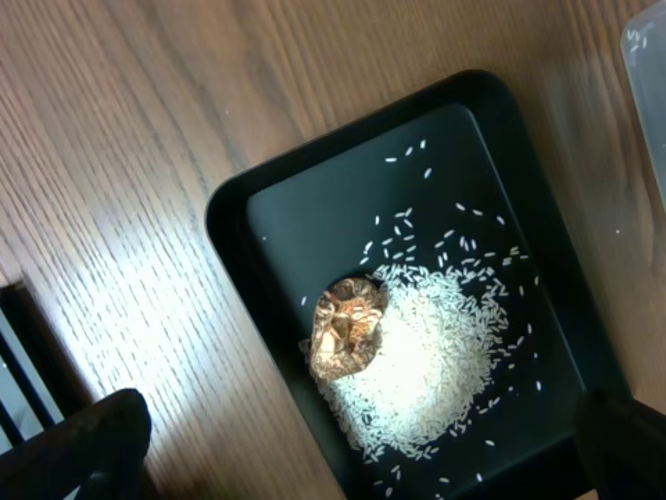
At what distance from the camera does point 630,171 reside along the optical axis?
0.297 metres

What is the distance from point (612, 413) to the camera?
80 mm

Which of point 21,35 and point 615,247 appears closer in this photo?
point 21,35

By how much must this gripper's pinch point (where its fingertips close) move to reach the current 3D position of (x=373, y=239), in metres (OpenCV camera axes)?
(0.021, -0.041, 0.195)

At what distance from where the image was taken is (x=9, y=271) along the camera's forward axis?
0.287 metres

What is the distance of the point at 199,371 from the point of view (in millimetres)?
298

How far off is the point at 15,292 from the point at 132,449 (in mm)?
251

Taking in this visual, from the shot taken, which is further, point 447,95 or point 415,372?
point 415,372

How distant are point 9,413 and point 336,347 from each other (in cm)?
19.8

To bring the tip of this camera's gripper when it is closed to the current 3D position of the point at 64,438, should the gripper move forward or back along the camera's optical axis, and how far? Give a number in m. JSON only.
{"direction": "back", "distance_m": 0.022}

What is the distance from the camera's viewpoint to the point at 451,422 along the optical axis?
30.6 cm

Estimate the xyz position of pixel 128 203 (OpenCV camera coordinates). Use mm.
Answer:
(-125, -29, 285)

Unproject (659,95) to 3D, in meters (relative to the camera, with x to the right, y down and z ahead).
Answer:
(0.208, -0.099, 0.271)

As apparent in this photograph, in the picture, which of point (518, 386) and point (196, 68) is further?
point (518, 386)

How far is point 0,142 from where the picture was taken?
0.913 feet

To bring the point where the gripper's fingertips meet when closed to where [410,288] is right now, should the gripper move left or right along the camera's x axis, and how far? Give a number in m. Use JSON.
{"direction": "right", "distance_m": 0.046}

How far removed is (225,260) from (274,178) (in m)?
0.057

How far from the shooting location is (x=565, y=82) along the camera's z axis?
289mm

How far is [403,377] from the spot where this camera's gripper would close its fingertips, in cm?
21.6

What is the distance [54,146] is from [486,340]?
0.299 m

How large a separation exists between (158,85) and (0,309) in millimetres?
160

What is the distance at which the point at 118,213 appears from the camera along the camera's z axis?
28.5 cm

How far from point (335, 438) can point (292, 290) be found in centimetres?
10.5

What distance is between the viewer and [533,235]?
0.947 feet

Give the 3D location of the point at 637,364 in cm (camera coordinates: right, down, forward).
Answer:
(22.2, 8.3, 31.2)
